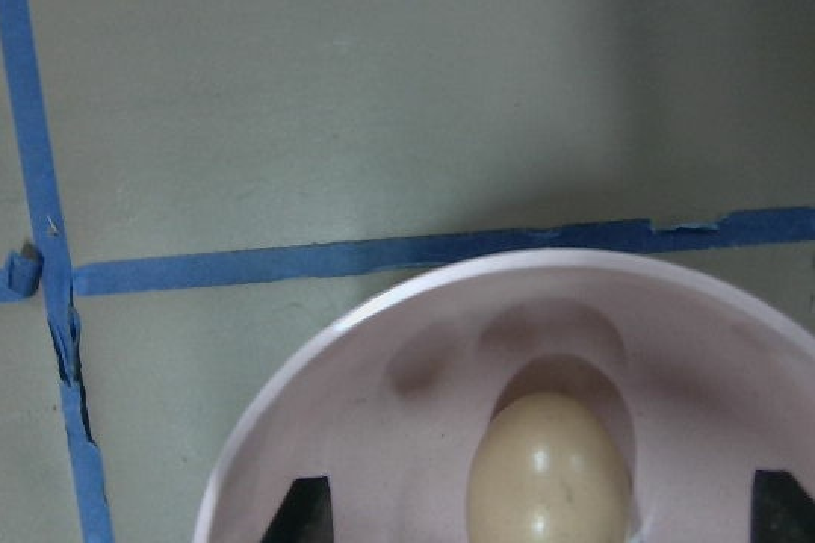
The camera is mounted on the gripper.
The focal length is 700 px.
Q: in the tool frame, how should the end effector translate to align with the pink bowl near (711, 390)?
1) right 47 mm, up 17 mm
2) left 47 mm, up 17 mm

1

How far should you strafe to line up with the egg near (549, 496)? (in mm)

Right 4 mm

wrist cam: the egg near (549, 496) above or below the jaws' center line, how far
(in mm)

Down 6 mm

